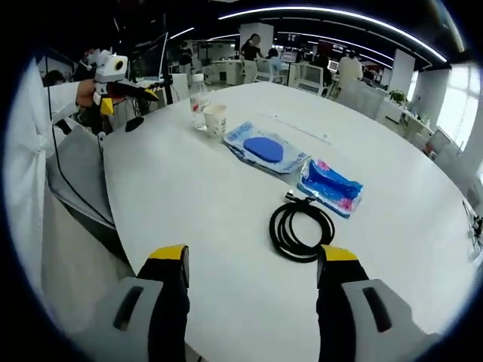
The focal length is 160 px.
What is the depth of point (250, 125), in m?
0.45
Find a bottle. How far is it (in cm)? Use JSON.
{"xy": [198, 92], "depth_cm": 39.3}
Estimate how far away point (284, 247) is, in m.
0.22
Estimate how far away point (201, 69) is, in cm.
408.8
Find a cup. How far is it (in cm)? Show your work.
Location: (215, 118)
Endpoints: (205, 121), (225, 121)
Size in the image = 225 - 205 = 20 px
True size ≈ 5.3 cm
Distance = focal length × true size / size in the image = 160 × 5.3 / 20 = 42.4 cm
